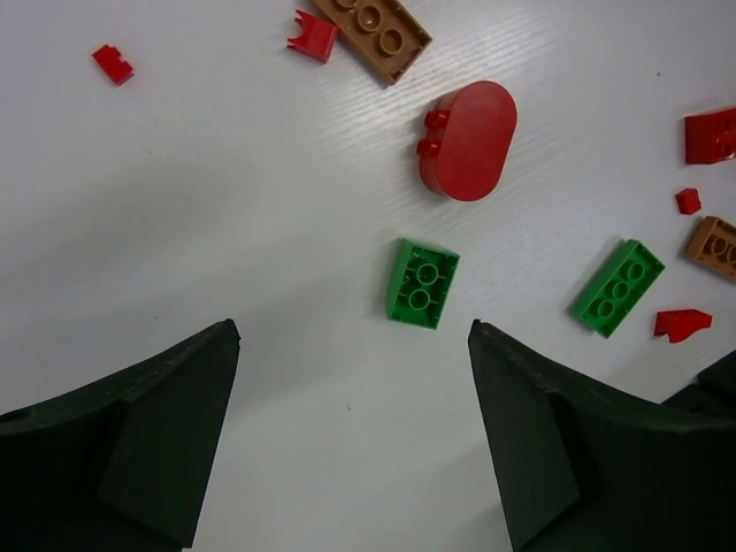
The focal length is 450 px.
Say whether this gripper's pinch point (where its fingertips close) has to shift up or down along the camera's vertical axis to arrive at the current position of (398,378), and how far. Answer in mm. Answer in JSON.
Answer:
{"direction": "down", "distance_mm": 50}

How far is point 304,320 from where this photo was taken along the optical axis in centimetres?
27.8

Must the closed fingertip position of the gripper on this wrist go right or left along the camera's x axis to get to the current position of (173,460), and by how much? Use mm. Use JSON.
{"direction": "left", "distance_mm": 39}

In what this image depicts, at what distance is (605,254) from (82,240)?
32.4 cm

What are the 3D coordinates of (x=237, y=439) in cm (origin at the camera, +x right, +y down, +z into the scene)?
(-8.7, 10.6, 29.0)

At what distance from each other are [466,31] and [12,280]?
11.25 inches

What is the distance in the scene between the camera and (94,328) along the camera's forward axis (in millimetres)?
255

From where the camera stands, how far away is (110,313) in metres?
0.255

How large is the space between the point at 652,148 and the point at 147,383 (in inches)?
12.77

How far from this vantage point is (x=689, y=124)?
292 millimetres

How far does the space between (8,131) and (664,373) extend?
1.476ft

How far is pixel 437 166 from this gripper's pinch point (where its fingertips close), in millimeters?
125

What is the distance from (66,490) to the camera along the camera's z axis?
0.067 metres

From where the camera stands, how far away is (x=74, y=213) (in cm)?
23.9

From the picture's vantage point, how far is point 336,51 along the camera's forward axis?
24.4cm

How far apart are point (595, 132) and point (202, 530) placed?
1.206 ft

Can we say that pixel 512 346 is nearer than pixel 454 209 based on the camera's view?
Yes

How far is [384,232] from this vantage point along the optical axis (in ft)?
0.898

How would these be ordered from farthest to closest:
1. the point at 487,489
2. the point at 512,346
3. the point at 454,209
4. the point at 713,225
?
the point at 487,489, the point at 713,225, the point at 454,209, the point at 512,346

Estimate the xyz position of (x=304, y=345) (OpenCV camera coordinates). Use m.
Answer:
(-0.043, 0.043, 0.282)

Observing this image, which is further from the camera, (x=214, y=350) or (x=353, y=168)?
(x=353, y=168)

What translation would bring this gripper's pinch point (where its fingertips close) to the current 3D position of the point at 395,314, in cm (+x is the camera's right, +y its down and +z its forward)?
(2.0, 0.4, 12.3)

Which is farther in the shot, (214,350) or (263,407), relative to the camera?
(263,407)

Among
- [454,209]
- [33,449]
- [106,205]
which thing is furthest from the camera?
[454,209]

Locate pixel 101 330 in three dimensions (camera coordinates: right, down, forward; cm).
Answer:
(-15.5, 3.1, 25.6)

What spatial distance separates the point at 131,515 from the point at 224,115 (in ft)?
0.680

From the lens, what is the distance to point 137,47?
226mm
